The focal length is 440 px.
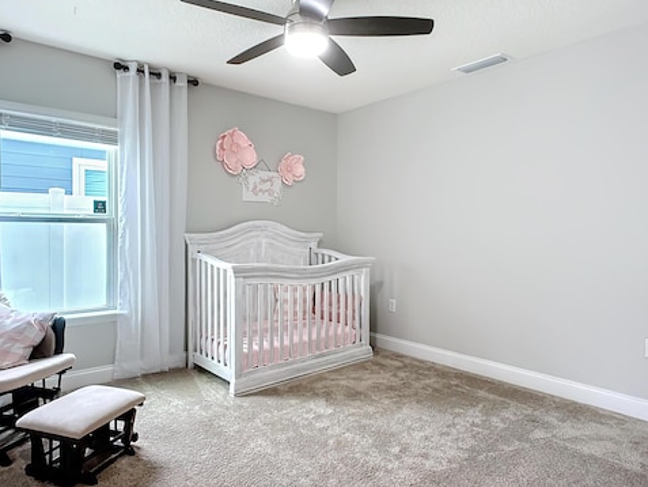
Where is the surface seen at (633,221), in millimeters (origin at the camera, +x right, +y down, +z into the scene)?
(1932, -148, 2860)

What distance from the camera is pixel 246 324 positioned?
132 inches

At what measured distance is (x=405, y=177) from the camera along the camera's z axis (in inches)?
166

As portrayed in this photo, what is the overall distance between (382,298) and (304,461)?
2.36m

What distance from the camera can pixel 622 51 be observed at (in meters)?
2.84

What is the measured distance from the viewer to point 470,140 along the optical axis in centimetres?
368

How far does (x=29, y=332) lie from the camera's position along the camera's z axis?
245cm

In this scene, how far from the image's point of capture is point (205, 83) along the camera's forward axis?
376cm

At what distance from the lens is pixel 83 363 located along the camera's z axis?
323 centimetres

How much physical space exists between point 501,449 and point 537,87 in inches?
96.2

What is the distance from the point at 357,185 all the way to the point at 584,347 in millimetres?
2468

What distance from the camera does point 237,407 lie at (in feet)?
9.47

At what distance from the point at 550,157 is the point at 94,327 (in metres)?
3.57

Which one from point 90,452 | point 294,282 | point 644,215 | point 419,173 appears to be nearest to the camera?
point 90,452

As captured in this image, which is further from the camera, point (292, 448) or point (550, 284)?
point (550, 284)

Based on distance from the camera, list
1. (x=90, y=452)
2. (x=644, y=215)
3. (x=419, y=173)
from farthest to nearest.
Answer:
(x=419, y=173) > (x=644, y=215) > (x=90, y=452)

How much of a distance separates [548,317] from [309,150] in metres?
2.66

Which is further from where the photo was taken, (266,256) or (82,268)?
(266,256)

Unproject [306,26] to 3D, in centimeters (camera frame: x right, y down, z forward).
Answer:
(-8, -102, 201)

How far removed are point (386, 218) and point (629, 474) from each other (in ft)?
8.79

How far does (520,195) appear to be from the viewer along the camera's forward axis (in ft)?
11.1

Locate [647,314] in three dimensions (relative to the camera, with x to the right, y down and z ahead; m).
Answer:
(1.98, 0.43, 2.84)

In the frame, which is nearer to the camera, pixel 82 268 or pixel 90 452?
pixel 90 452
